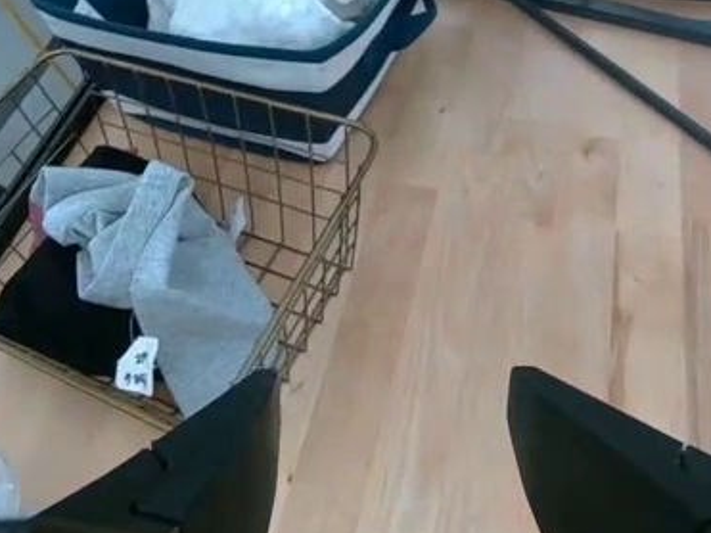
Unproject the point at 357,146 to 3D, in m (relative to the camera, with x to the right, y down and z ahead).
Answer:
(0.001, -0.106, 0.553)

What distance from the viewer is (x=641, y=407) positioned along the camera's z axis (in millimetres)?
399

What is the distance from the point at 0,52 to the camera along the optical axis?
2116 mm

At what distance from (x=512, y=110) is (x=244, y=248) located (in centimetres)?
26.8

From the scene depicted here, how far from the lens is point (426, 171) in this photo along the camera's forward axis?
1.738 feet

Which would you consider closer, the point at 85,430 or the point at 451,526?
the point at 451,526

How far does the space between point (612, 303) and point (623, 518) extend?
0.401 m

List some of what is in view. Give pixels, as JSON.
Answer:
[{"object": "wire basket", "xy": [288, 171]}]

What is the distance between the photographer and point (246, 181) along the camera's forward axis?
53.4 centimetres

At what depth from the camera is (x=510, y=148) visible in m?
0.536

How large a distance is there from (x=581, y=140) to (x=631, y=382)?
0.221 meters

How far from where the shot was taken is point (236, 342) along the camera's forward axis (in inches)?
16.05

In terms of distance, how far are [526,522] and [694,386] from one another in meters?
0.145

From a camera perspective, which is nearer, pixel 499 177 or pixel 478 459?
pixel 478 459

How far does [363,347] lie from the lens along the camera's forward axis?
1.442ft

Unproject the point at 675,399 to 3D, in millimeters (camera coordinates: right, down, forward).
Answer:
(204, 85, 401)

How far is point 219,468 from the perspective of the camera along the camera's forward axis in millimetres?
69

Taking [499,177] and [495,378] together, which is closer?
[495,378]
